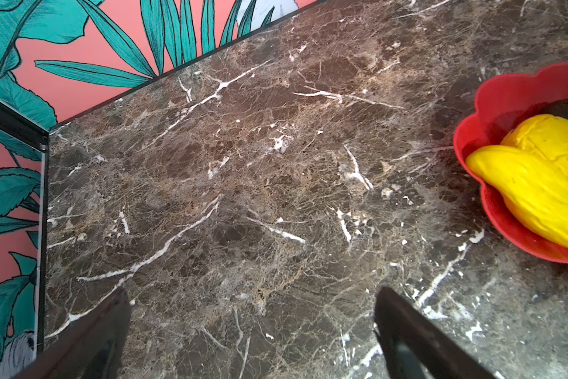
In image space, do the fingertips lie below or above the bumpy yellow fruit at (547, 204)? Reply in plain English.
The fingertips appear below the bumpy yellow fruit at (547, 204) in the photo.

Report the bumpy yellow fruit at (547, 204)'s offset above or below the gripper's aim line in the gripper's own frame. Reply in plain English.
You'd move 1.9 inches down.

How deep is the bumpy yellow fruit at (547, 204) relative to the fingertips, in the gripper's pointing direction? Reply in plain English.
About 4.8 inches.

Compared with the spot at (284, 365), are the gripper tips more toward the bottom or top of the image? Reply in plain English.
The gripper tips are nearer the top of the image than the spot at (284, 365).

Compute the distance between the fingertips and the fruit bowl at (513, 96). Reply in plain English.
Estimated at 15.4 inches.

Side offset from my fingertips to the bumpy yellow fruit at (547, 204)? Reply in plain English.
About 10.5 inches to the right.

